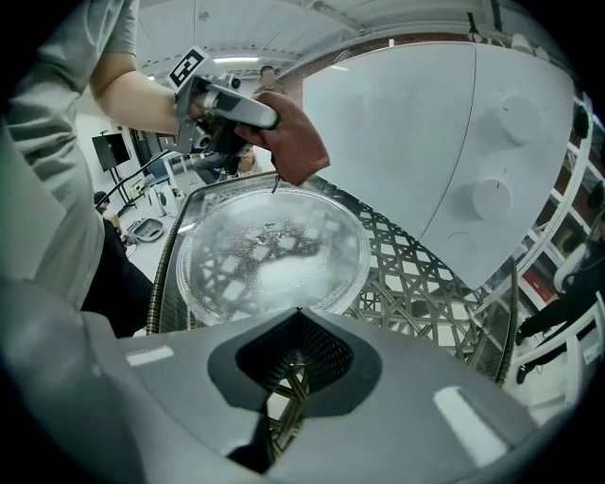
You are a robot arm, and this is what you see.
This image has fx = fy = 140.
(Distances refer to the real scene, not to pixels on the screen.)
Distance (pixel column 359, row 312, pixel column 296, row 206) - 8.0 inches.
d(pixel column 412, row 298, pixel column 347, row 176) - 8.8 inches.
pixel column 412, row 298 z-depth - 5.2 inches.
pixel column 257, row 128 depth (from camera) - 5.6 inches.
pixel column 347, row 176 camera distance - 9.8 inches.
